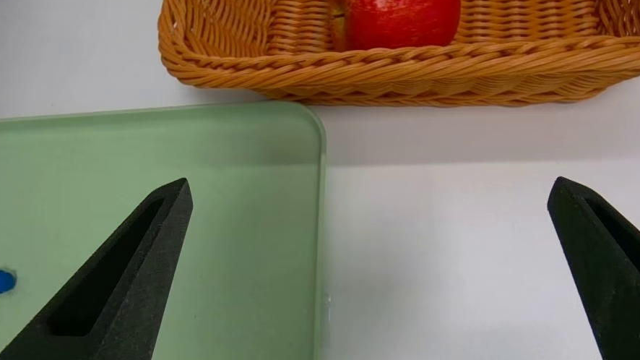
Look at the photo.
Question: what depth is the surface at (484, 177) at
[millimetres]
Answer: 294 millimetres

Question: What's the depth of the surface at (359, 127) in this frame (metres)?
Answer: 0.324 metres

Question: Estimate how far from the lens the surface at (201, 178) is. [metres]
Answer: 0.326 metres

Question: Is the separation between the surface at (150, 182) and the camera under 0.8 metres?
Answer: yes

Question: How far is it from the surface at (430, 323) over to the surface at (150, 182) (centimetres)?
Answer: 21.0 centimetres

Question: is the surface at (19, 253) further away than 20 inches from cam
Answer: no

